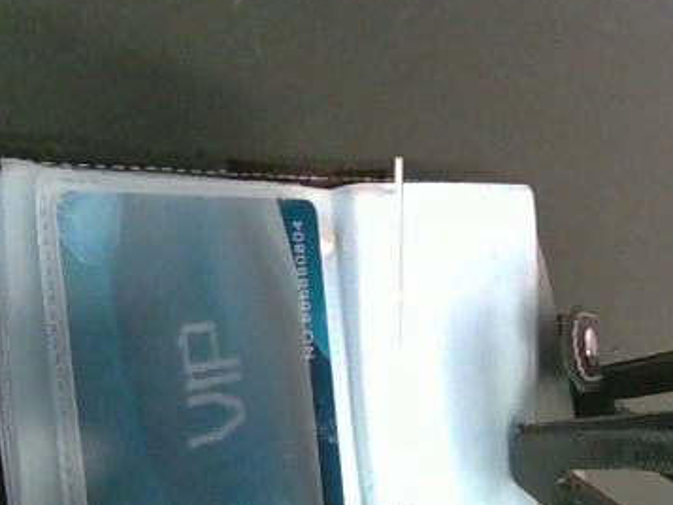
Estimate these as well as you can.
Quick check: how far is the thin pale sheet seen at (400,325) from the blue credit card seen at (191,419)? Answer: 5.2 cm.
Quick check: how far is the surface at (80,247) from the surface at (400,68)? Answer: 10.1 cm.
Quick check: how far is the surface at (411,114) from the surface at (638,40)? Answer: 14.2 cm.
